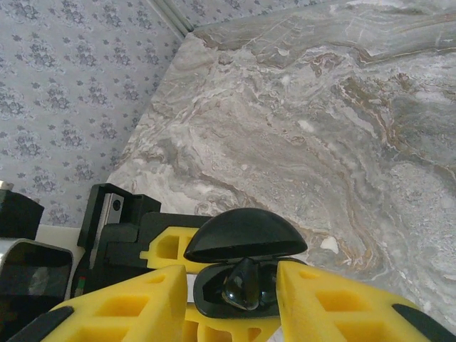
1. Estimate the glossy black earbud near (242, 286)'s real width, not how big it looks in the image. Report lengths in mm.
Just about 12 millimetres.
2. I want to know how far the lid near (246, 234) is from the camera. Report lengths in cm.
About 9.9 centimetres from the camera.
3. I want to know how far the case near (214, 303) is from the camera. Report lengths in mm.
108 millimetres or so.
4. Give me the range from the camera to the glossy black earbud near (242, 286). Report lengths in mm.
Roughly 92 millimetres.
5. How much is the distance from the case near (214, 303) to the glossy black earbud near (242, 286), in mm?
Estimated: 23 millimetres.
